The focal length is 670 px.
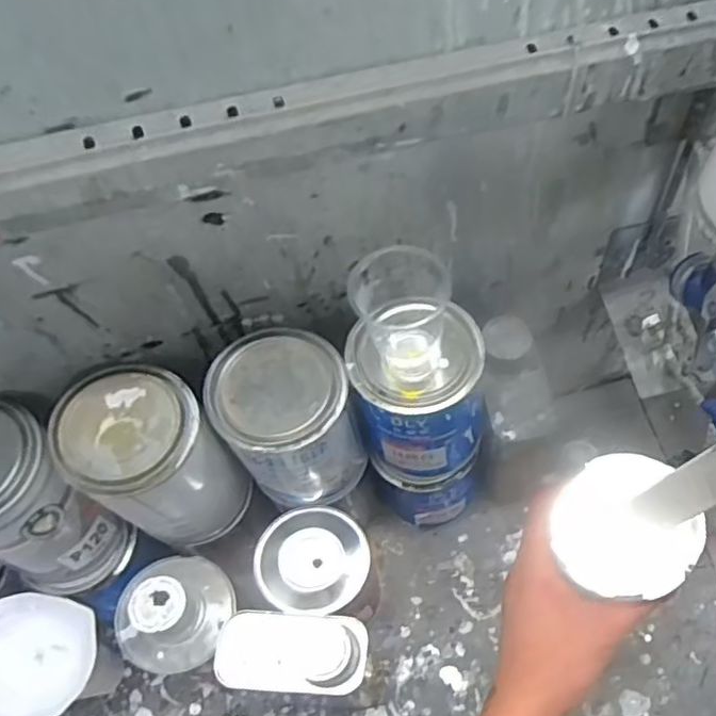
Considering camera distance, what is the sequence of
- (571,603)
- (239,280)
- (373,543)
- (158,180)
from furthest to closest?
(373,543), (239,280), (158,180), (571,603)

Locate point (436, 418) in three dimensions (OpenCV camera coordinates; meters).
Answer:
(0.064, 0.051, 0.528)

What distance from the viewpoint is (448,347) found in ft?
1.76

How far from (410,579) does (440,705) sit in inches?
5.41

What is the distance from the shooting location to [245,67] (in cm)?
41.0

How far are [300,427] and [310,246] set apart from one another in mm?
130

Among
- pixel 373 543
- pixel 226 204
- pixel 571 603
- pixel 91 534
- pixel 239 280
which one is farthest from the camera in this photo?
pixel 373 543

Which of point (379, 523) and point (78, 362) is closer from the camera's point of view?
point (78, 362)

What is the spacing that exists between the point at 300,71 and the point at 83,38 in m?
0.10

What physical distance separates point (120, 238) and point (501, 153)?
0.26 meters

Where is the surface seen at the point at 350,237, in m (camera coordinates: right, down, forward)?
(0.000, -0.081, 0.521)

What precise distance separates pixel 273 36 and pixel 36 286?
0.23 meters

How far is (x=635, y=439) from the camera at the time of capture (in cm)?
75.4

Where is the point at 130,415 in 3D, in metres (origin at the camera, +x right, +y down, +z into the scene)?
(-0.166, 0.050, 0.547)

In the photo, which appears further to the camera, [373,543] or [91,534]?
[373,543]

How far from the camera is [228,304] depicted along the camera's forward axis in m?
0.56

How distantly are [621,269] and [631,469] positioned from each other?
28.1cm

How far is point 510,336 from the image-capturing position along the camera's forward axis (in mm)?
597

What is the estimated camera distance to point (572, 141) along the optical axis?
1.593ft

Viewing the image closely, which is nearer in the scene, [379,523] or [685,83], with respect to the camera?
[685,83]

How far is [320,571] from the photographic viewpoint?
0.57 m

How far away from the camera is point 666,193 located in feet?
1.78

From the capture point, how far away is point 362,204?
49.9 centimetres
